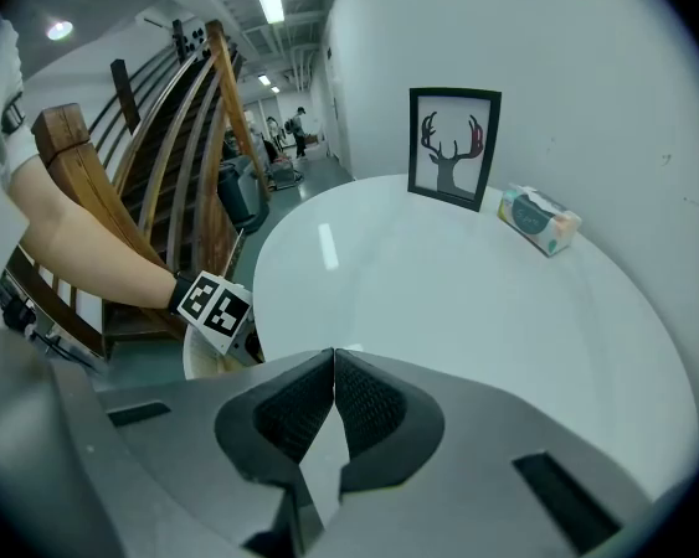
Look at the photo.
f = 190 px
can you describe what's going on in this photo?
a gripper is pointed over a round white table that has a framed deer picture and a tissue box near the wall. on the left someone's arm reaches in beside a wooden staircase, holding a device with black and white square markers. a hallway with people in it stretches off in the background.
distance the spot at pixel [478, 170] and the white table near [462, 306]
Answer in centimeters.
~24 cm
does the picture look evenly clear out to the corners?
no, the corners go dark and the edges look warped, like a wide fisheye lens.
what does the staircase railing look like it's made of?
it looks like it's made of brown wood.
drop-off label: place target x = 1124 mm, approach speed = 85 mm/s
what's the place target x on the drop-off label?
1124 mm
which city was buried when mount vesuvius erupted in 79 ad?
pompeii was buried, along with nearby towns like herculaneum.
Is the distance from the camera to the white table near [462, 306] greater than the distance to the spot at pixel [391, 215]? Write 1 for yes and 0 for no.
0
